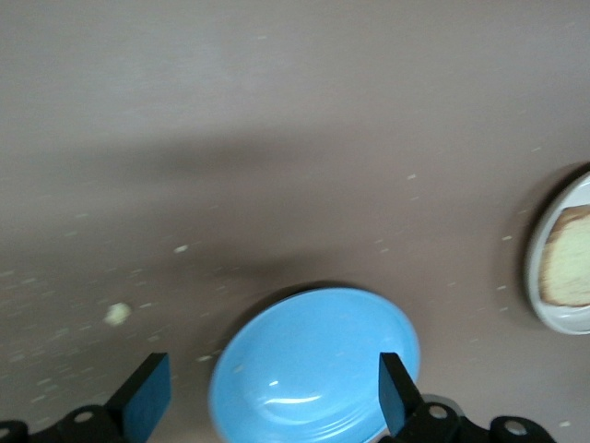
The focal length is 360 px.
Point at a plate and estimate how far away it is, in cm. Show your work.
Pixel: (296, 378)
Opposite edges: (217, 365), (418, 365)
Size in pixels = 418 - 217 = 201 px
Real size ≈ 19.8 cm
Depth = focal length × real size / size in pixels = 360 × 19.8 / 201 = 35.5 cm
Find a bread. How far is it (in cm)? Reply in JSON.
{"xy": [564, 279], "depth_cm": 37.4}
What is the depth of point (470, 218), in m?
0.347
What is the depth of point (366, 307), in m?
0.333
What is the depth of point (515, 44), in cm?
30.5
